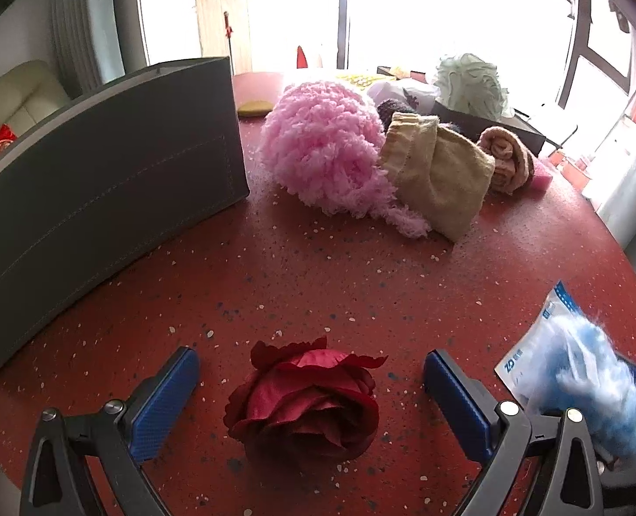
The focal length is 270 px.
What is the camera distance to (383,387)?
0.10 meters

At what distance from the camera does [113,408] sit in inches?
2.26

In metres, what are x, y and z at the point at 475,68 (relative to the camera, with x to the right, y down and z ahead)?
(0.198, -0.240, 0.231)

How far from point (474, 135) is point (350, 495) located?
0.37m

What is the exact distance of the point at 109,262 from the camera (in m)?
0.13

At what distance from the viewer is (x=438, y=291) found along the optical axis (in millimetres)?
135

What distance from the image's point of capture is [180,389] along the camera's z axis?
8.5 cm

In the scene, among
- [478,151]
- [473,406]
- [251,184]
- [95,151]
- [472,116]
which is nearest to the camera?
[473,406]

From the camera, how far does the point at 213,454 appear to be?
0.08 metres

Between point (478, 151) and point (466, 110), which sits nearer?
point (478, 151)

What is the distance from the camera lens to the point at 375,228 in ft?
0.54

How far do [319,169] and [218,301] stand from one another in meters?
0.09

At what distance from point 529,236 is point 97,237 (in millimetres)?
299

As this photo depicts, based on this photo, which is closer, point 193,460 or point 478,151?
point 193,460

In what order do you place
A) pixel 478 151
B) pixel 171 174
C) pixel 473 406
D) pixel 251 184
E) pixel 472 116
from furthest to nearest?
1. pixel 472 116
2. pixel 251 184
3. pixel 478 151
4. pixel 171 174
5. pixel 473 406

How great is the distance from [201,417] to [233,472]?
27 millimetres

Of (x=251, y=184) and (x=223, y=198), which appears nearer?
(x=223, y=198)

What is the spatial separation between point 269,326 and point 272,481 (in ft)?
0.23

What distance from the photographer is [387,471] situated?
0.257 feet

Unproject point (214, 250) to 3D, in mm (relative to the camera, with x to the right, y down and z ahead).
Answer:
(-60, -5, 150)

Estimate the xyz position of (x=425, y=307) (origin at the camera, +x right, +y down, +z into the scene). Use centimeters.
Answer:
(5.5, 2.5, 12.9)

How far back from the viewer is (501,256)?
0.15 metres

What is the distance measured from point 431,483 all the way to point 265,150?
8.00 inches
